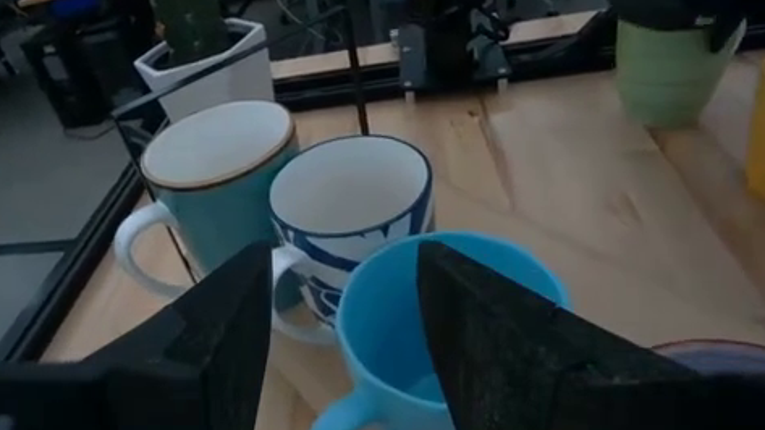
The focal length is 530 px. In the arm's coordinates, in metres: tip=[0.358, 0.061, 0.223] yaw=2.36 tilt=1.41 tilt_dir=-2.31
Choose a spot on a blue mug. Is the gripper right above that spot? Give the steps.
Blue mug: pixel (388, 322)
Spot straight below the gripper: below the picture
Error right in the picture ≈ 0.002 m
Error up in the picture ≈ 0.091 m
Picture right, in the arm's axes = (cos(yaw), sin(yaw)) = (cos(2.36), sin(2.36)) = (-0.710, 0.704)
Picture up, in the arm's axes = (-sin(yaw), cos(yaw)) = (-0.704, -0.710)
Move = error right × picture right + error up × picture up = 0.002 × (-0.710, 0.704) + 0.091 × (-0.704, -0.710) = (-0.065, -0.063) m
New position = tip + move = (0.358, 0.061) + (-0.065, -0.063) = (0.293, -0.002) m
Length of the move = √((-0.065)² + (-0.063)²) = 0.091 m
Lined up (within 0.02 m)? 0.091 ≥ 0.02, so no
